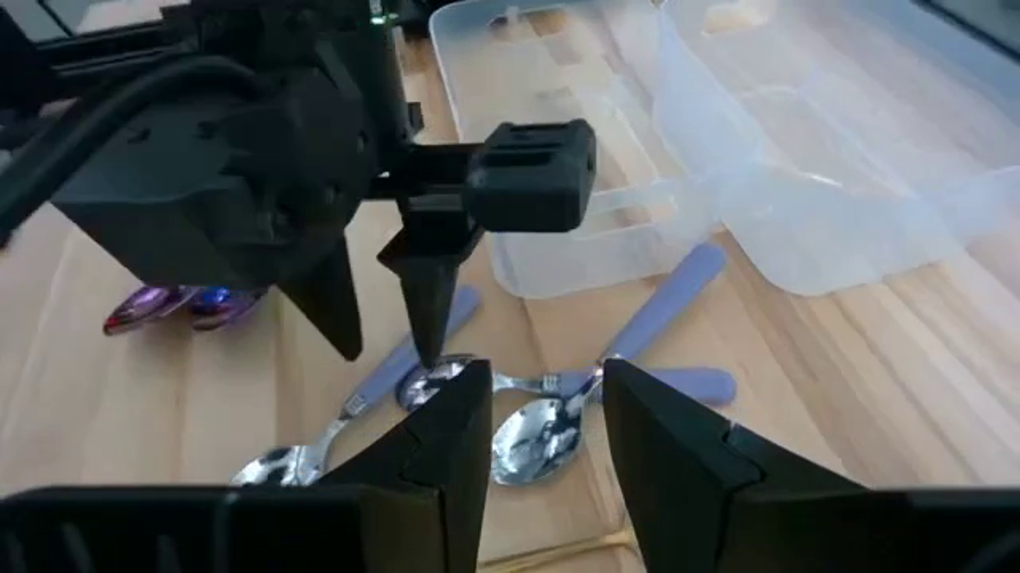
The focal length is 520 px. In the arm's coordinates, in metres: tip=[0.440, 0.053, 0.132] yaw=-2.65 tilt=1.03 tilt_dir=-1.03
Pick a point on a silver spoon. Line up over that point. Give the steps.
Silver spoon: at (536, 440)
Where the gripper would land: (553, 538)
Gap right in the image ≈ -0.006 m
Gap up in the image ≈ 0.041 m
Image right, in the arm's axes = (cos(yaw), sin(yaw)) = (cos(-2.65), sin(-2.65)) = (-0.882, -0.472)
Image up, in the arm's axes = (-sin(yaw), cos(yaw)) = (0.472, -0.882)
Move = gap right × image right + gap up × image up = -0.006 × (-0.882, -0.472) + 0.041 × (0.472, -0.882) = (0.025, -0.033) m
New position = tip + move = (0.440, 0.053) + (0.025, -0.033) = (0.465, 0.020) m
Distance to move = √(0.025² + (-0.033)²) = 0.041 m
Lined up already (within 0.02 m)? 0.041 ≥ 0.02, so no
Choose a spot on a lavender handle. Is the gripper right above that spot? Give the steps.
Lavender handle: at (698, 268)
Where the gripper would land: (553, 538)
Gap right in the image ≈ 0.084 m
Gap up in the image ≈ 0.127 m
Image right, in the arm's axes = (cos(yaw), sin(yaw)) = (cos(-2.65), sin(-2.65)) = (-0.882, -0.472)
Image up, in the arm's axes = (-sin(yaw), cos(yaw)) = (0.472, -0.882)
Move = gap right × image right + gap up × image up = 0.084 × (-0.882, -0.472) + 0.127 × (0.472, -0.882) = (-0.014, -0.152) m
New position = tip + move = (0.440, 0.053) + (-0.014, -0.152) = (0.426, -0.099) m
Distance to move = √((-0.014)² + (-0.152)²) = 0.153 m
Lined up (within 0.02 m)? 0.153 ≥ 0.02, so no
